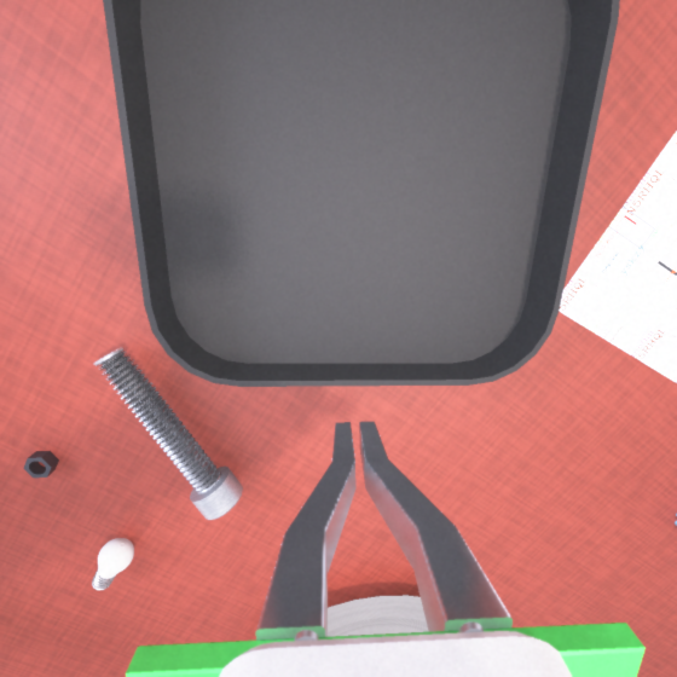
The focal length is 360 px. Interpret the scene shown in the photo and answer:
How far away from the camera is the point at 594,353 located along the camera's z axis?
10.26 inches

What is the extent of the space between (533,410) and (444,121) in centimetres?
20.8

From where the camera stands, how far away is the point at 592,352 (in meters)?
0.260

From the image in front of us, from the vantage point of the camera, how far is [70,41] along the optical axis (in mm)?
189

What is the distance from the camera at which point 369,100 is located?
20.3 cm

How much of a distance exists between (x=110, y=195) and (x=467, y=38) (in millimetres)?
219

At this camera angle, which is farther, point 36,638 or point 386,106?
point 36,638

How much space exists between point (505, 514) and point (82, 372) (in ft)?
1.104

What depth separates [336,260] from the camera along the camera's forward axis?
0.227 meters

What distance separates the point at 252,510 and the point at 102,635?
7.14 inches

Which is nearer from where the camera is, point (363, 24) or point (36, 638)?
point (363, 24)

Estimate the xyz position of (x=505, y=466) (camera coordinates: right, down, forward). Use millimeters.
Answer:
(132, 100, 284)

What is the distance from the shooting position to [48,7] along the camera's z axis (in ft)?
0.604

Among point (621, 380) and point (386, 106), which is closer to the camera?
point (386, 106)

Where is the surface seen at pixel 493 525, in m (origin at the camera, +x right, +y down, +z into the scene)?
(0.129, 0.155, 0.301)

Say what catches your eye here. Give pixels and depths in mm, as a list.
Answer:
- tray (356,180): 214 mm
- bolt (173,438): 234 mm
- nut (38,468): 255 mm
- bulb (113,561): 260 mm

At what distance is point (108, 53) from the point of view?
191mm

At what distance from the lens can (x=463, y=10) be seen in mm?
193
